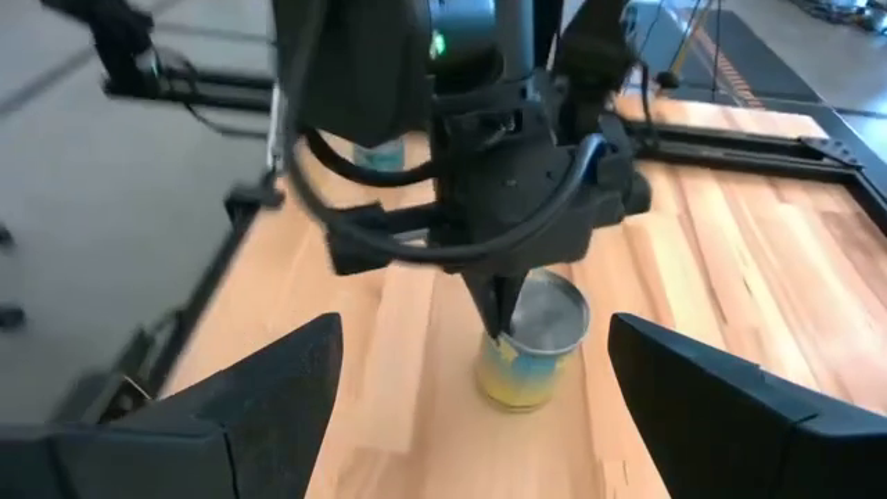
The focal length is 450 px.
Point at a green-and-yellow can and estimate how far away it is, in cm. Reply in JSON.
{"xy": [521, 359], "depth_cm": 30.2}
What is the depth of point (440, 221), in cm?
24.1
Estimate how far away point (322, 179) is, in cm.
52.8
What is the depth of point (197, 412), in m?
0.060
